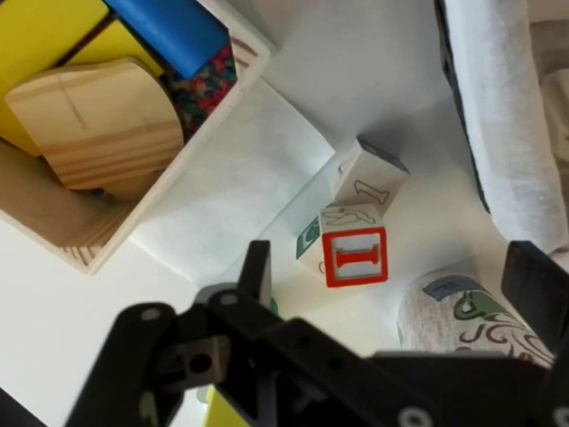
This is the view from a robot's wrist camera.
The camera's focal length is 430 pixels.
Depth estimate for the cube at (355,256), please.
About 19.9 cm.

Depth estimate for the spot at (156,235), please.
About 26.4 cm.

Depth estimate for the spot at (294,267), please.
About 27.1 cm.

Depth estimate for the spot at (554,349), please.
About 12.8 cm.

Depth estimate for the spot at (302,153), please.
About 24.2 cm.

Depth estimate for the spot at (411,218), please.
About 25.6 cm.

